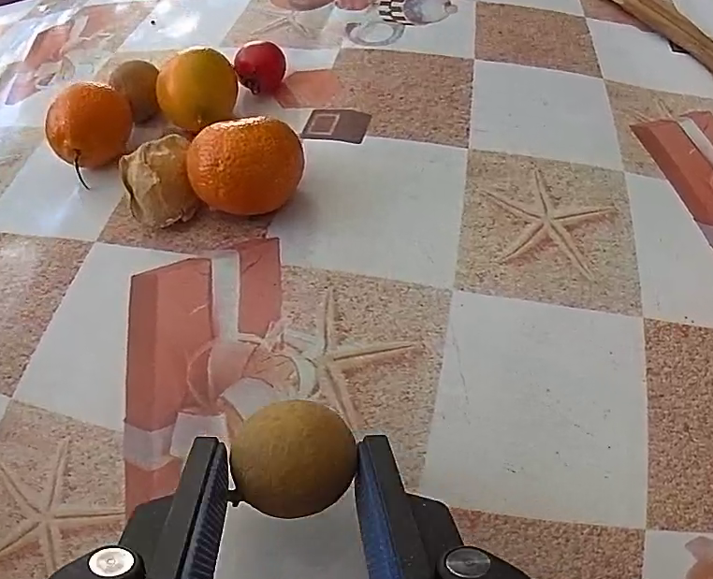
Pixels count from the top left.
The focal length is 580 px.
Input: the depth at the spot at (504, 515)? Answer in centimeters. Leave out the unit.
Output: 13.3
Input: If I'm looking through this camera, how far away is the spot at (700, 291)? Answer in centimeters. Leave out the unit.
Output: 16.8
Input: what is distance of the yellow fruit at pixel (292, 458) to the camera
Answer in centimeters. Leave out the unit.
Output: 10.5
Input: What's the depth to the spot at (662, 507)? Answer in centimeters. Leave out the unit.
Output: 12.9
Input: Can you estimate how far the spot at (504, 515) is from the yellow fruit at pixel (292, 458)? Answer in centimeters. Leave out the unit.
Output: 6.1
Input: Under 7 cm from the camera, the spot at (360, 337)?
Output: No.
